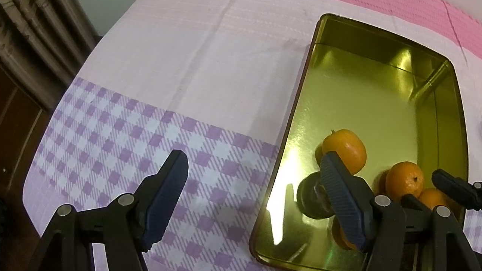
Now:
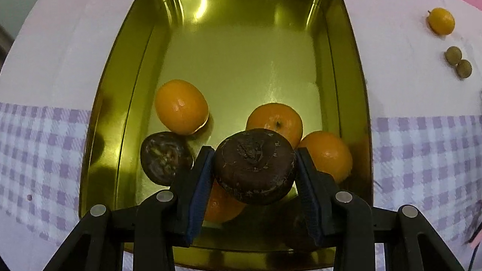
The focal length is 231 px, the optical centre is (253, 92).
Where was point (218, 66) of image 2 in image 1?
[364, 121]
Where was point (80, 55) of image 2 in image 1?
[221, 71]
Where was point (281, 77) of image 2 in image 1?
[407, 140]
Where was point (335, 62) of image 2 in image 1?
[441, 135]
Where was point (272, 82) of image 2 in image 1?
[401, 143]
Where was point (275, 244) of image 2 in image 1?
hidden
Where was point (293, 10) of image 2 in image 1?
[415, 84]
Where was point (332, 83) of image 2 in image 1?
[436, 151]
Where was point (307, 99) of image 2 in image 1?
[420, 161]
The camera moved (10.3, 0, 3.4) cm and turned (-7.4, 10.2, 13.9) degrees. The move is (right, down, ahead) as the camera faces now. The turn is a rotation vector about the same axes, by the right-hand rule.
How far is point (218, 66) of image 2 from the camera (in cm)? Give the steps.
In image 1: (364, 121)
Lens distortion: too large to triangulate
Depth by eye ≈ 19.4 cm
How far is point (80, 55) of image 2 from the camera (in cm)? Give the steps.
In image 1: (221, 71)
Lens distortion: too large to triangulate
Depth by eye ≈ 19.5 cm
